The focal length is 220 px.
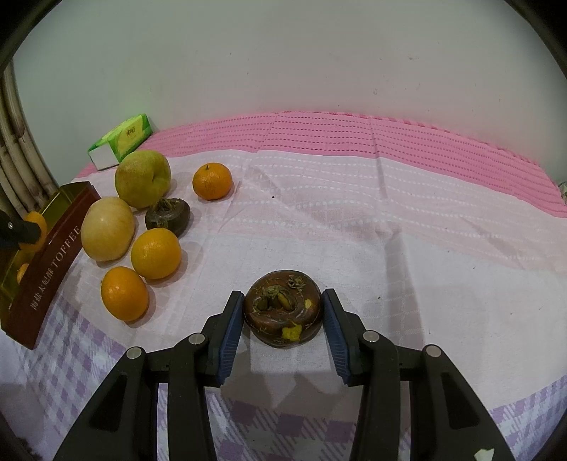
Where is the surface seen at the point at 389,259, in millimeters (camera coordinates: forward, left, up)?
(135, -72, -13)

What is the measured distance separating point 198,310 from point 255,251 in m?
0.058

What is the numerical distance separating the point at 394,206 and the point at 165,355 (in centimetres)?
19.1

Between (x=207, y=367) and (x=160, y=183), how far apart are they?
0.198 metres

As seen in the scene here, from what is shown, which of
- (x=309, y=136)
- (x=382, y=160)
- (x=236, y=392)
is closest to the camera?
(x=236, y=392)

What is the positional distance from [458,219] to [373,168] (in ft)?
0.342

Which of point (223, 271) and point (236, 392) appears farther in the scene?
point (223, 271)

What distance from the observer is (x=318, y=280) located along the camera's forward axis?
0.136m

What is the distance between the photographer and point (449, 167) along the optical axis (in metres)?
0.212

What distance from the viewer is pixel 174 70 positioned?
11.63 inches

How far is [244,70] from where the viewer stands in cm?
29.5

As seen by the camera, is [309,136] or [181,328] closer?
[181,328]

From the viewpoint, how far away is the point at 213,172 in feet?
0.618

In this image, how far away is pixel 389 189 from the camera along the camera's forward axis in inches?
7.32

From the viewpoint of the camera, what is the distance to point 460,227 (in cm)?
14.7

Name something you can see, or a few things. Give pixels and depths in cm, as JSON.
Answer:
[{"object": "dark brown fruit", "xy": [282, 306], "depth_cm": 10.1}]

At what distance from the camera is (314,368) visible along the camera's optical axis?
0.333 feet

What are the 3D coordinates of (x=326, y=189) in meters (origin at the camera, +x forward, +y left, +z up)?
(0.191, -0.040, 0.045)
